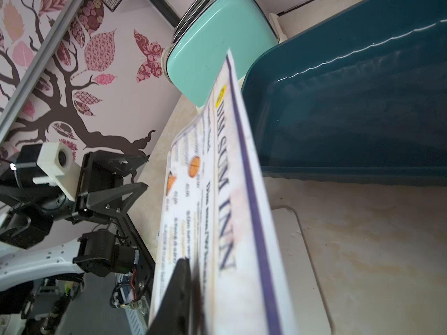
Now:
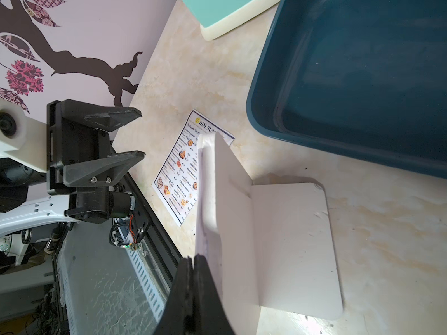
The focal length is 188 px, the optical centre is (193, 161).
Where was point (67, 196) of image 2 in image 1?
[78, 243]
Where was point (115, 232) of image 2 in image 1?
[117, 293]
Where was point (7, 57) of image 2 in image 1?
[55, 137]
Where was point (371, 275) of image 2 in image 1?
[349, 287]
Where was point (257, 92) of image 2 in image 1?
hidden
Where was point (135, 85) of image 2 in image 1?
[148, 155]
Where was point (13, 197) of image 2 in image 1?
[40, 229]
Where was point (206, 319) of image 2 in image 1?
on the gripper
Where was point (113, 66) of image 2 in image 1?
[131, 141]
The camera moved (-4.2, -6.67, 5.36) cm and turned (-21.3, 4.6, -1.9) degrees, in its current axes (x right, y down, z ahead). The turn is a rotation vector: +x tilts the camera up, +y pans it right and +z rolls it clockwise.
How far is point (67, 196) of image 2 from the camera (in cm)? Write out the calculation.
Match in image 1: (78, 243)
Lens distortion: small, but non-square pixels can throw off triangulation
Depth by eye ≈ 41.1 cm
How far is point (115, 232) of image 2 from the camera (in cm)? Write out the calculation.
Match in image 1: (117, 293)
Lens distortion: small, but non-square pixels can throw off triangulation
Depth by eye ≈ 54.2 cm
